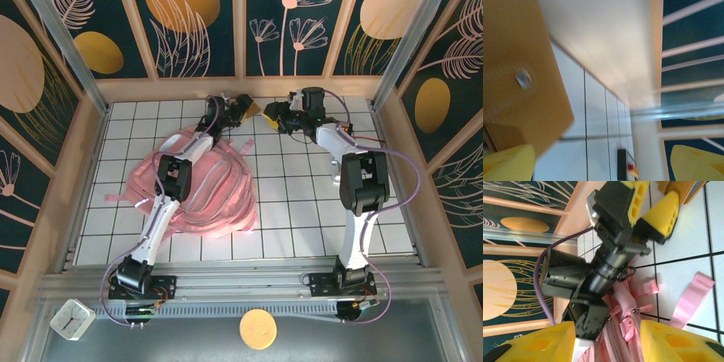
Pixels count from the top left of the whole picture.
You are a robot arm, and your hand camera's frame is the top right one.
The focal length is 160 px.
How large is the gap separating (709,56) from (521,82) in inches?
10.08

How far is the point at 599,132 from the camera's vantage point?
0.873 ft

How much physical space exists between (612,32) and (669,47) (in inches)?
3.35

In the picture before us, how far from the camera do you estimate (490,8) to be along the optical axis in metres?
0.084

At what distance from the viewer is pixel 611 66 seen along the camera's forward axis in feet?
0.818

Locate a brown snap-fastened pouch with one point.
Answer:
(510, 55)

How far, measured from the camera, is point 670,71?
28.8 cm

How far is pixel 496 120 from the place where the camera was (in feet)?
0.258

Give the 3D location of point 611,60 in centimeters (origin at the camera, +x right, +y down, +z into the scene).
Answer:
(1.1, -4.3, 23.1)

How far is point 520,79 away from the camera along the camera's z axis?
9.6cm

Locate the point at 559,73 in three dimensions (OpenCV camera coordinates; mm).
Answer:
(-38, -15, 140)

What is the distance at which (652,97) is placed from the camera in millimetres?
458

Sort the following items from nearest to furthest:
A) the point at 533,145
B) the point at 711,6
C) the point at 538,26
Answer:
the point at 533,145 → the point at 538,26 → the point at 711,6

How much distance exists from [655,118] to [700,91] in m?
0.234

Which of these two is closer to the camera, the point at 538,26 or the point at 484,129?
the point at 484,129

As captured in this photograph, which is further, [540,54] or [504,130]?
[540,54]

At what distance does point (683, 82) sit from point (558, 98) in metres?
0.300

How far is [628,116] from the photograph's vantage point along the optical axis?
565mm
